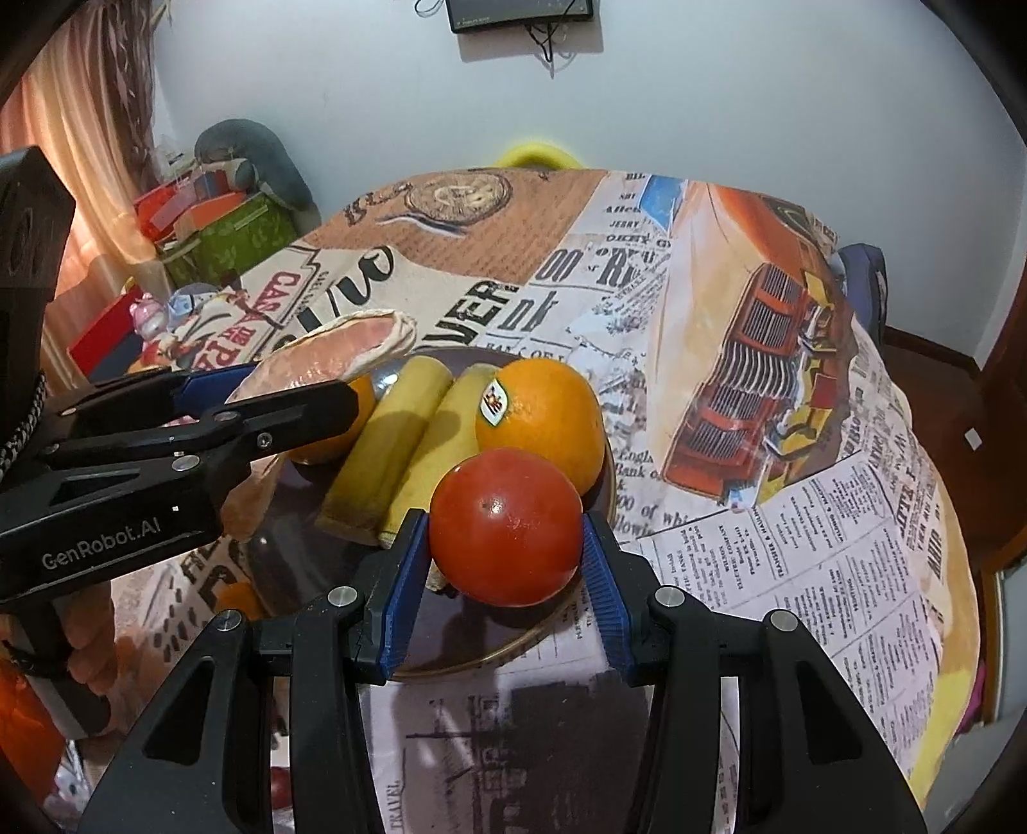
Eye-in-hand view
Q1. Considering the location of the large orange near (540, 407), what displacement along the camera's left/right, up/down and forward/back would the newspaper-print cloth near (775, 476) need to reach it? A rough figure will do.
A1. Left 13 cm, up 3 cm, back 3 cm.

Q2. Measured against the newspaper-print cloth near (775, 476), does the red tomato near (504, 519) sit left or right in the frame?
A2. Left.

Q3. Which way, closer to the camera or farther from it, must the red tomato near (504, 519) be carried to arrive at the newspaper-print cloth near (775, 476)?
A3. Farther.

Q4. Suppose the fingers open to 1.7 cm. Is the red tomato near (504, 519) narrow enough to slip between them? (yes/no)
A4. No.

